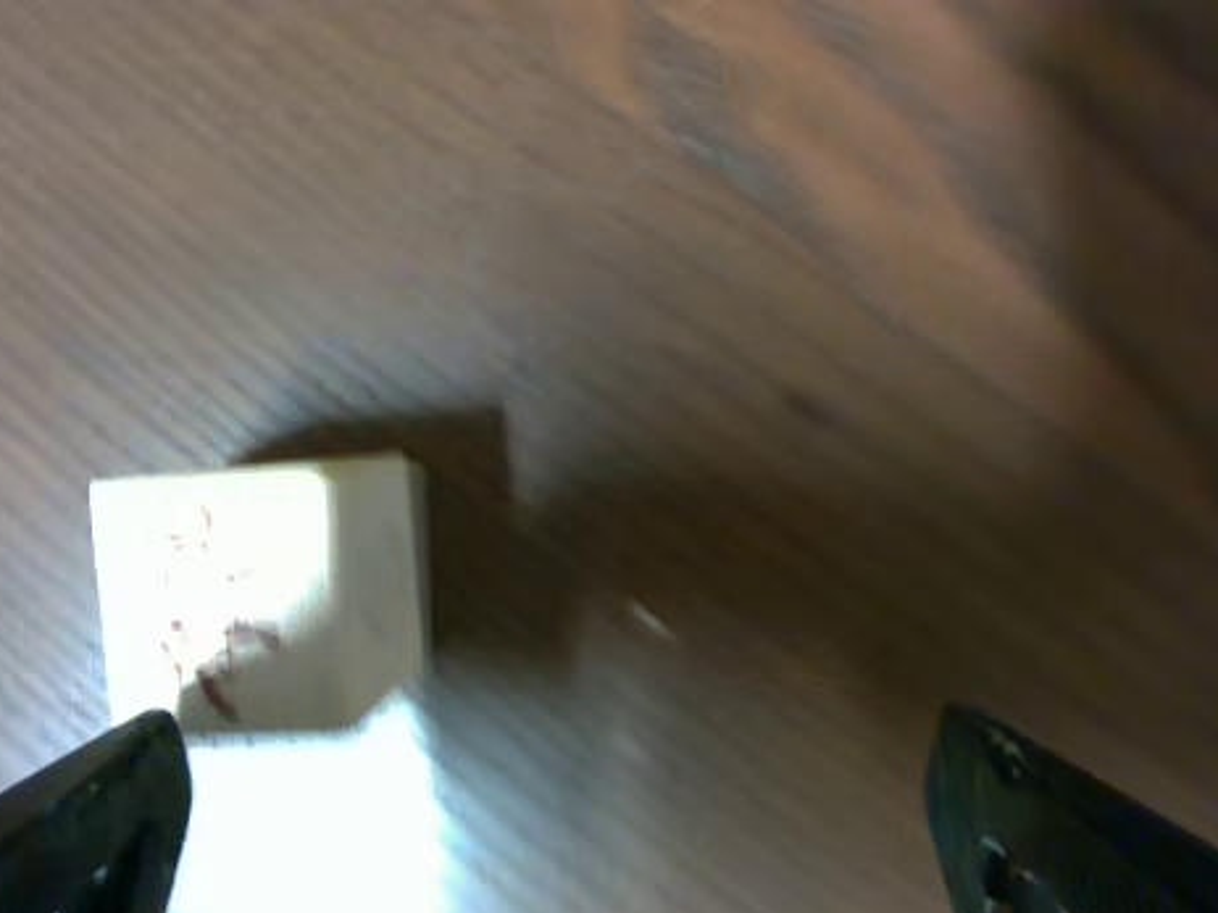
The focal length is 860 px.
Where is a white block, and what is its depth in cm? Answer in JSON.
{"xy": [261, 569], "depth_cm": 9.4}
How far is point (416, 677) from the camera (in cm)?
12.3
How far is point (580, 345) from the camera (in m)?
0.118
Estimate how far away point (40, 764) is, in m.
0.134
